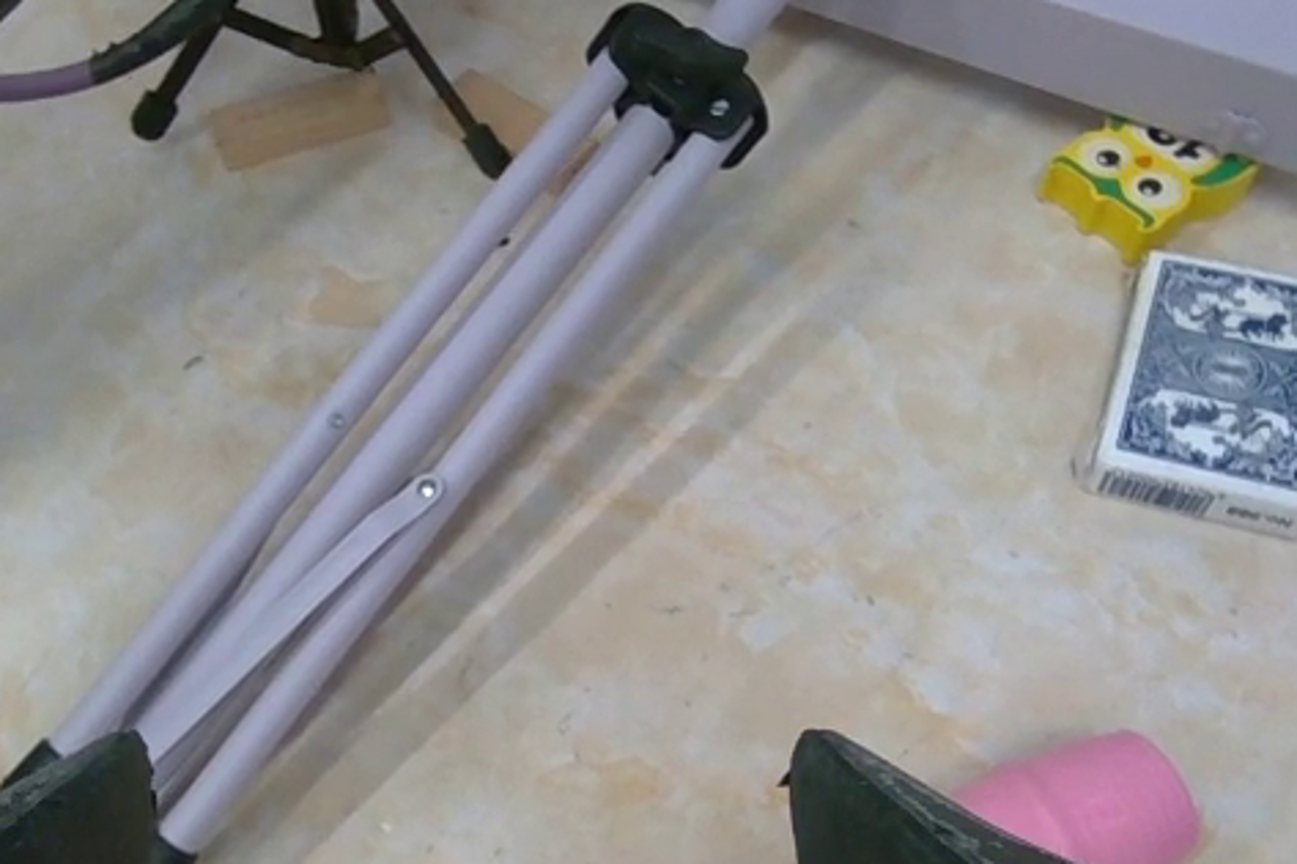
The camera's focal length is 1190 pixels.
<question>A curtain is raised over the photo from its bottom edge. Which of the yellow owl toy or the blue card deck gets covered first?
(a) the yellow owl toy (b) the blue card deck</question>
<answer>(b) the blue card deck</answer>
<question>If the image is split into two equal columns numbered 0 and 1 from the left, which holds the yellow owl toy, column 1 or column 0?
(a) column 1 (b) column 0</question>
<answer>(a) column 1</answer>
<question>Suppose two copies of the yellow owl toy slid sideways at the same speed in opposite directions. Which way, right or left, is the one that exits the photo last going?
(a) right (b) left</question>
<answer>(b) left</answer>
<question>In a per-half count of items, which half's total, left or right, does the blue card deck not add to?
(a) left (b) right</question>
<answer>(a) left</answer>
